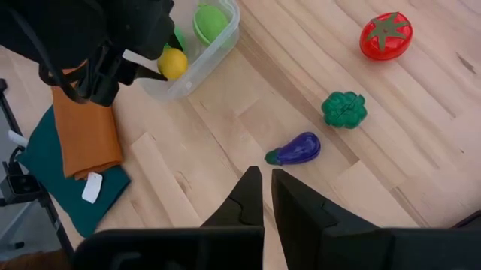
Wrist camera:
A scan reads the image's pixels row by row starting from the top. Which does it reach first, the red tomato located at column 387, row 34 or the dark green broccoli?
the red tomato
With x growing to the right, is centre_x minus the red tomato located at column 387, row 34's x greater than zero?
no
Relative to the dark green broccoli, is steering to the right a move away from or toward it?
toward
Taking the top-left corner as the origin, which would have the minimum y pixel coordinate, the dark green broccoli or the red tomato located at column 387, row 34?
the red tomato
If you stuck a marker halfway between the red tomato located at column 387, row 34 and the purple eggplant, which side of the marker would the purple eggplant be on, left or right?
left
